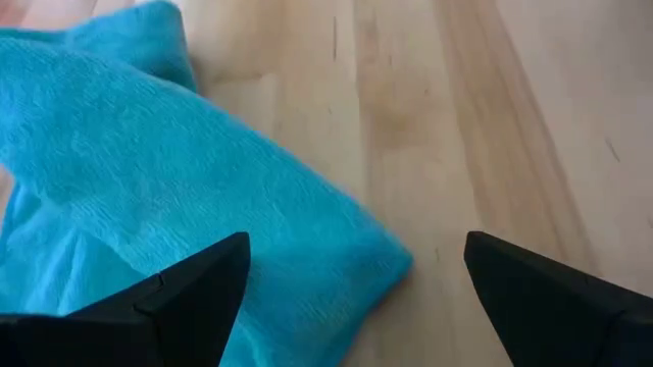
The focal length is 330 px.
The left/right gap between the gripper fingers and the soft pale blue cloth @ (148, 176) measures 81mm left.
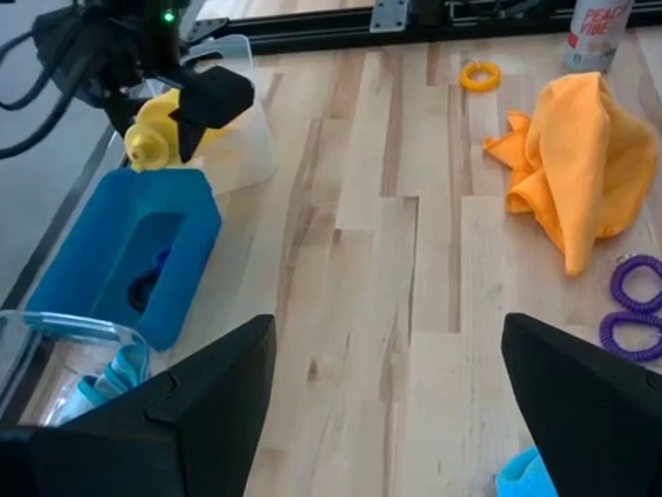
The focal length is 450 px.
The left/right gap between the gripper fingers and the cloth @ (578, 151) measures 175mm right.
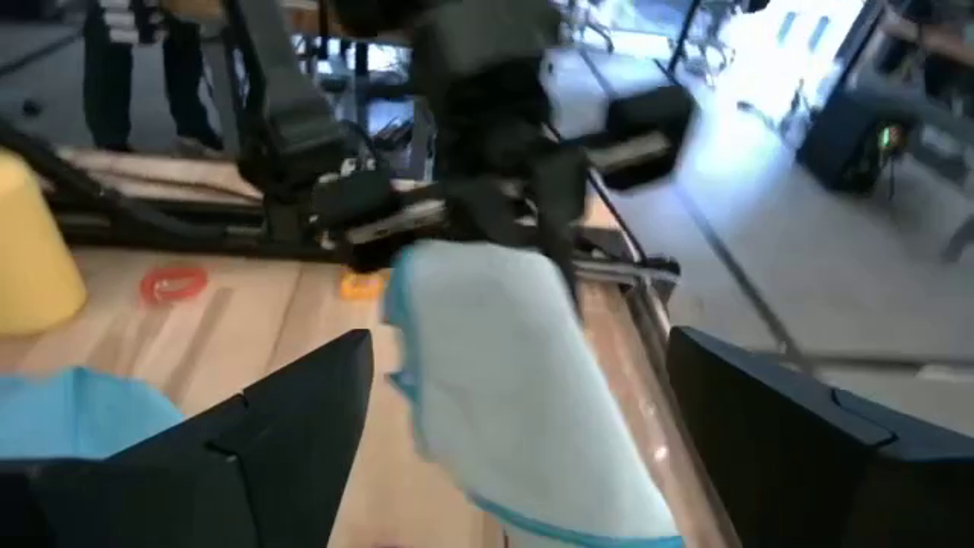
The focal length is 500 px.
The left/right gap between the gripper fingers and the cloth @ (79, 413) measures 284mm left.
